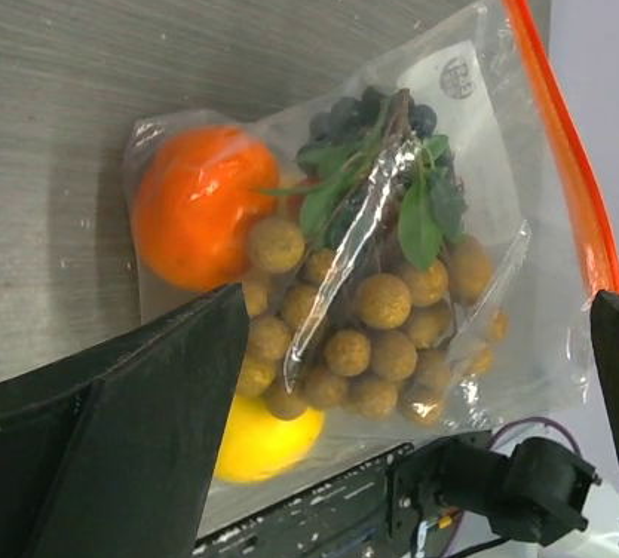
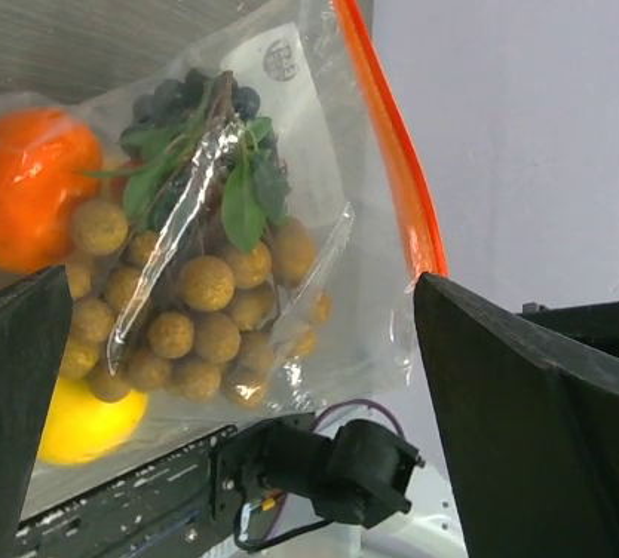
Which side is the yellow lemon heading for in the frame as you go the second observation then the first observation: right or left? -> Right
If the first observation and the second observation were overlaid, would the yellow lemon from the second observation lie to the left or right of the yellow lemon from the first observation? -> Left
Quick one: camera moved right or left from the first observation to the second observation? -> Right
